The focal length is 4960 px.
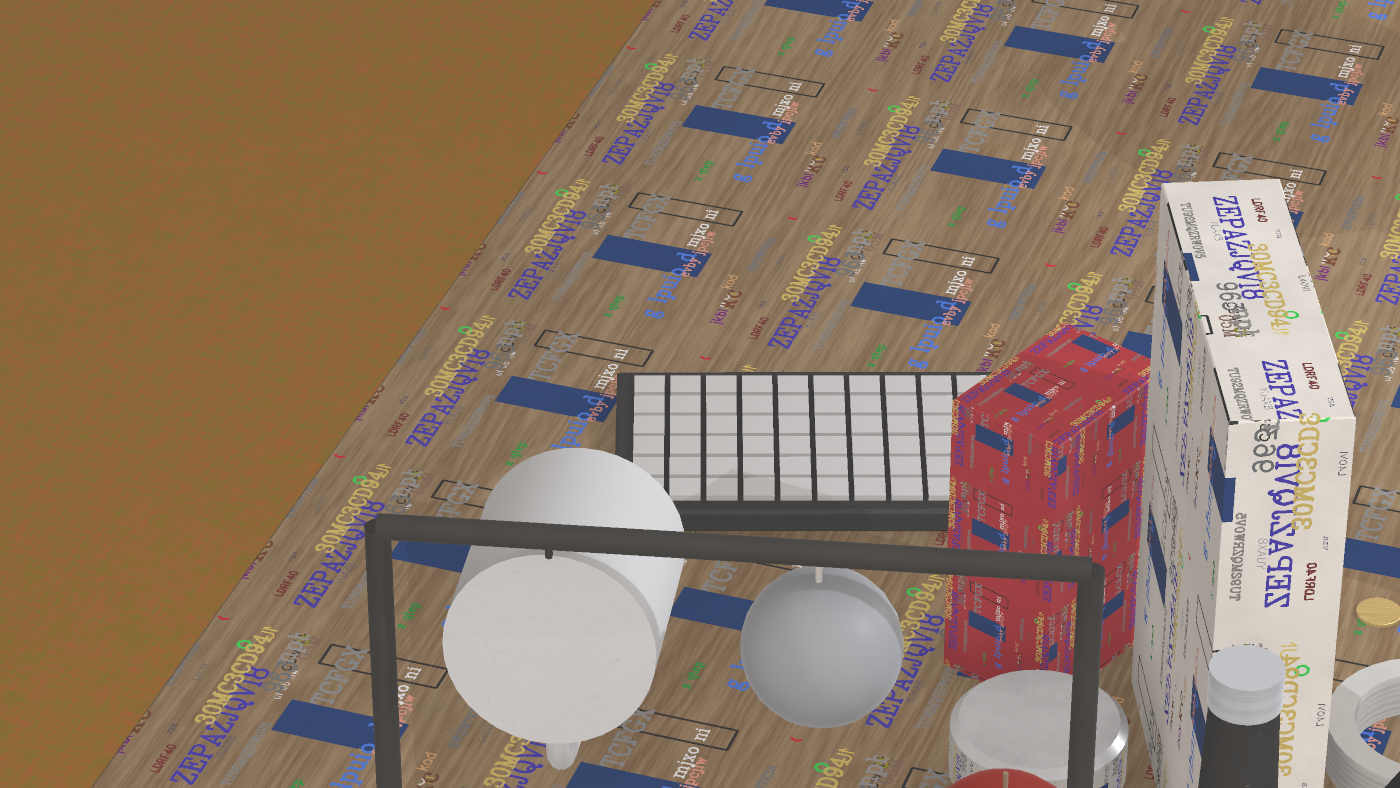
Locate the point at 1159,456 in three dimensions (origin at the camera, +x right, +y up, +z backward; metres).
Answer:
(0.215, -0.029, -2.318)

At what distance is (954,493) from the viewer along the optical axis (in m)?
2.390

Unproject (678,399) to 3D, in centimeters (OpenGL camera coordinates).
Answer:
(-1.1, -0.3, -261.5)

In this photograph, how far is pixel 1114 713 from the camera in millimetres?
2361

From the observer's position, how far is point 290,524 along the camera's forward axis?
2.550 meters

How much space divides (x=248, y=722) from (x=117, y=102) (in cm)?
182.4

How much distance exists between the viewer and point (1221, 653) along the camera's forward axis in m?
1.958

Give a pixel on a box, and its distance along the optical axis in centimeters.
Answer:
(1046, 494), 234.9 centimeters

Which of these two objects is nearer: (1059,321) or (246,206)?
(1059,321)

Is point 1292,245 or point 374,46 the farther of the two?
point 374,46

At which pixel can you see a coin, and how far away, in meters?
[1378,612], 2.483 meters

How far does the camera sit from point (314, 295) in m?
3.922

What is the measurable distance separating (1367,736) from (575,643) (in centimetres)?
53.4

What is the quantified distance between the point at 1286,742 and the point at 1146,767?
175 millimetres

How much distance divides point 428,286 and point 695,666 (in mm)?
1514

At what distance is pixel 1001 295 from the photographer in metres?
2.730

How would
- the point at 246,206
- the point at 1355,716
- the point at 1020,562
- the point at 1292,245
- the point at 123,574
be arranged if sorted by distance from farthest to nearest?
the point at 246,206 → the point at 123,574 → the point at 1355,716 → the point at 1292,245 → the point at 1020,562

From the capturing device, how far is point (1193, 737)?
7.378ft

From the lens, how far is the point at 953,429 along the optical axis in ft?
7.779
